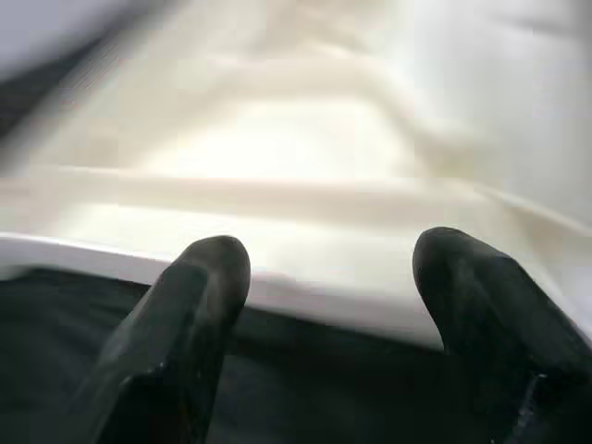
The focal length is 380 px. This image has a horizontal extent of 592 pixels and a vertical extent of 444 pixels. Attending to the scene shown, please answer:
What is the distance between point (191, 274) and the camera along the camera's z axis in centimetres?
7.2

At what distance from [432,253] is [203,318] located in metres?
0.055

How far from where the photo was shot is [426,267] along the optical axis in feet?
0.301

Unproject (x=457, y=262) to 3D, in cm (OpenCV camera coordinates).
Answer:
(3.3, 0.9, 7.8)

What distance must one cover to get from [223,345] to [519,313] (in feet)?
0.177

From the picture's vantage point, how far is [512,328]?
0.059m

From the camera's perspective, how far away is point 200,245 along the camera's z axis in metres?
0.089

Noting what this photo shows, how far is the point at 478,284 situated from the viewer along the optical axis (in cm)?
6.9

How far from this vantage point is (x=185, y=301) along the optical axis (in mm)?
64

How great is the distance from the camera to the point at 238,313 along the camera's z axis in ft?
0.293

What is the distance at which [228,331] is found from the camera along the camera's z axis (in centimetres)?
7.9

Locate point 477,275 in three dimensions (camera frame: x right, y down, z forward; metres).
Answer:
(0.034, 0.011, 0.071)

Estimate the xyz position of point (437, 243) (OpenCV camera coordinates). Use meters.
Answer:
(0.033, 0.006, 0.090)

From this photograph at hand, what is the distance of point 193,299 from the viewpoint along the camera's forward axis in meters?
0.065
